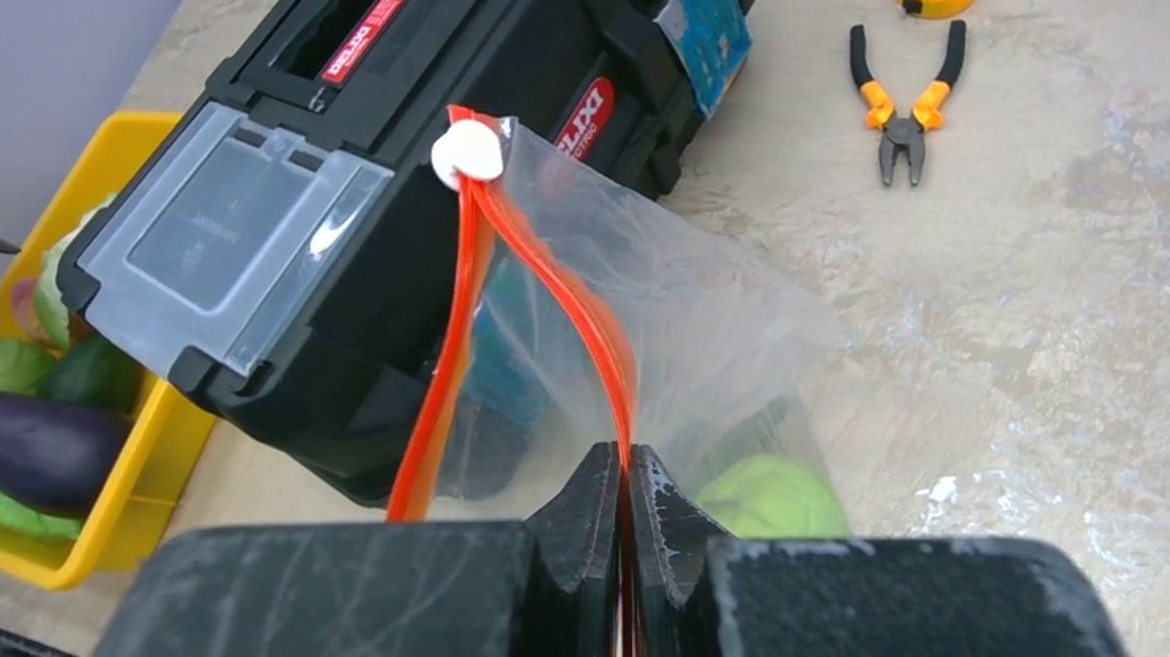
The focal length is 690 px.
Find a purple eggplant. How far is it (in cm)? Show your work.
Pixel: (40, 445)
Endpoints: (26, 506), (43, 400)
Apparent size = √((43 - 26)² + (506 - 400)²) = 107 px
True size ≈ 7.1 cm
Distance from the camera = focal length · true size / apparent size = 690 · 7.1 / 107 = 45.8 cm
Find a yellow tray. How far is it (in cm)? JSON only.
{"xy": [119, 539], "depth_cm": 46.4}
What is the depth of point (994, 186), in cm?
43.1
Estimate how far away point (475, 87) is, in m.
0.304
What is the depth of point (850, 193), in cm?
45.8
